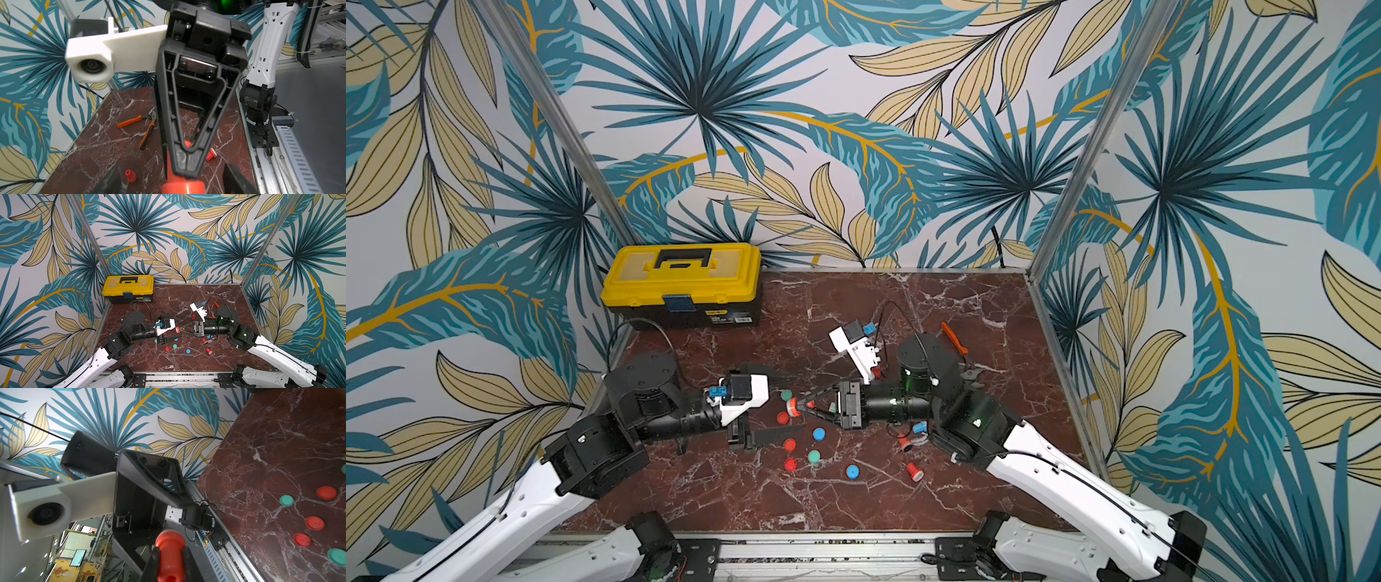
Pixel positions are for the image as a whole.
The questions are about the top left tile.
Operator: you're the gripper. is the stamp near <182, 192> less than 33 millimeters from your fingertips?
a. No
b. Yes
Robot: b
